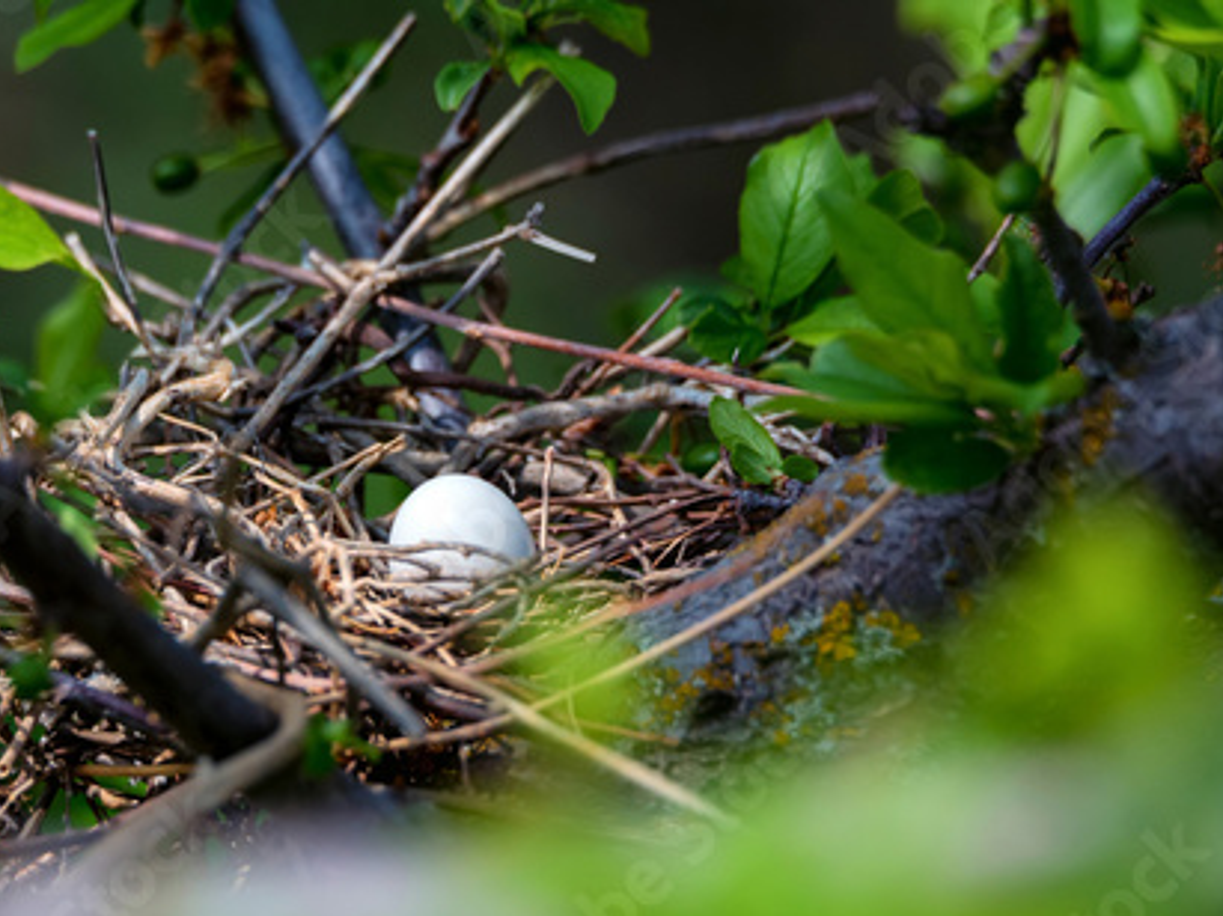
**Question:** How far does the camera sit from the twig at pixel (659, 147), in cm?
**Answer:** 48.3cm

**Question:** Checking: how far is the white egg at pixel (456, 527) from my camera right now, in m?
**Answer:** 0.397m

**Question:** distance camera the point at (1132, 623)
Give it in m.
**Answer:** 0.196m

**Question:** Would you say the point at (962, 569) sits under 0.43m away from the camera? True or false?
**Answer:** true

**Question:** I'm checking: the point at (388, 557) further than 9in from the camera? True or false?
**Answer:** true

